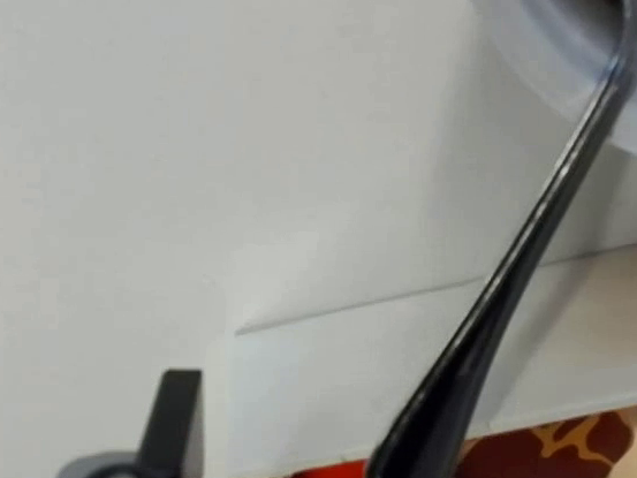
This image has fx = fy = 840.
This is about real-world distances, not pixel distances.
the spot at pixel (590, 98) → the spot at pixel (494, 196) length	2.9 inches
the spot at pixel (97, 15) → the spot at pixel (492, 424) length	5.8 inches
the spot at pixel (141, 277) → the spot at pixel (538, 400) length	4.9 inches
